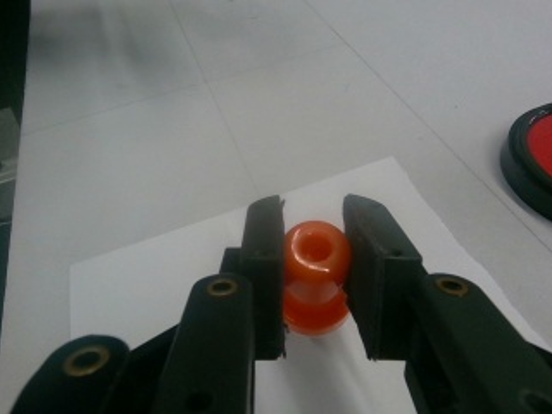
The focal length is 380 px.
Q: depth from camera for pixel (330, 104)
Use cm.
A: About 20.2 centimetres from the camera.
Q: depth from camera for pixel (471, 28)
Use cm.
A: About 23.6 centimetres from the camera.
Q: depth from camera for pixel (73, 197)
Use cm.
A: About 17.6 centimetres from the camera.
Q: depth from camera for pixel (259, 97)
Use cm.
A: About 21.1 centimetres from the camera.
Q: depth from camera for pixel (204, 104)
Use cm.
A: About 21.1 centimetres from the camera.
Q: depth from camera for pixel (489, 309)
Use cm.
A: About 6.0 centimetres from the camera.
